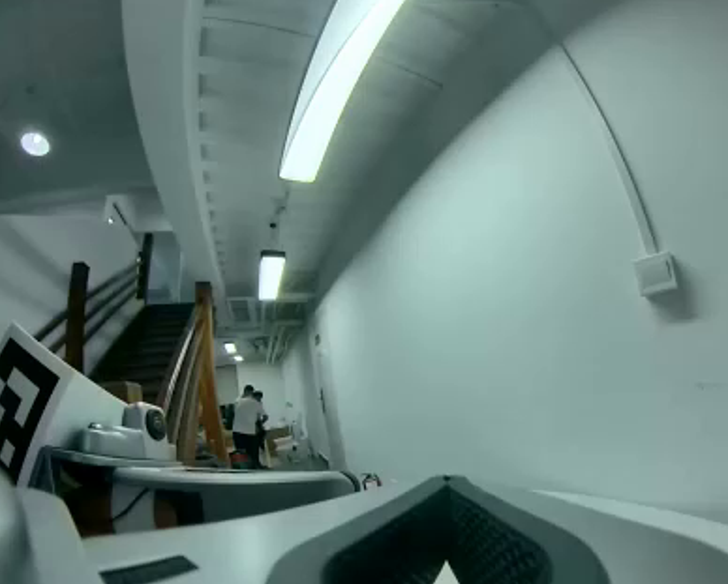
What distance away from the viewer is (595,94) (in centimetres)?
57.5

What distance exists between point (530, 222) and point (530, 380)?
1.697ft

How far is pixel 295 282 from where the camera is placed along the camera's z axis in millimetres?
3848

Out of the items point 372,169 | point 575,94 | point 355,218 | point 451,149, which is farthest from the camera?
point 355,218

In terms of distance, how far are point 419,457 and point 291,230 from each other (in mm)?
2203

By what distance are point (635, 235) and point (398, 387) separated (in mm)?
1434

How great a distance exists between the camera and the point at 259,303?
160.22 inches

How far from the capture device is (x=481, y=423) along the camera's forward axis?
957 mm

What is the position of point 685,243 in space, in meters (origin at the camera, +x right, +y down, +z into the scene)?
(0.669, -0.147, 0.368)

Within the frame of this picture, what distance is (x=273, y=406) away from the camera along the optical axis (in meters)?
4.593

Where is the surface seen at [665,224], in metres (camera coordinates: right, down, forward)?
(0.653, -0.193, 0.415)

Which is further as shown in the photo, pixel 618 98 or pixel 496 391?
pixel 496 391

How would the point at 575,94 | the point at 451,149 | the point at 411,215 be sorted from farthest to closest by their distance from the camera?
the point at 411,215, the point at 451,149, the point at 575,94

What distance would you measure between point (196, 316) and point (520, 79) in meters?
2.927

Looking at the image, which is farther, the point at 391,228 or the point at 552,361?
the point at 391,228

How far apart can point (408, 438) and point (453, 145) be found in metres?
1.575

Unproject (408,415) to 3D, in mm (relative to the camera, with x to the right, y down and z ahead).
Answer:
(227, 705, 1519)

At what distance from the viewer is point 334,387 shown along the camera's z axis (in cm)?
305.6

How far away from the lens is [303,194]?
2250mm

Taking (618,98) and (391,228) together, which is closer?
(618,98)

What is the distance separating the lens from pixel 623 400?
0.468 metres

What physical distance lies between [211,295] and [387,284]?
2159 mm

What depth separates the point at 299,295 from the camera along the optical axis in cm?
375.3
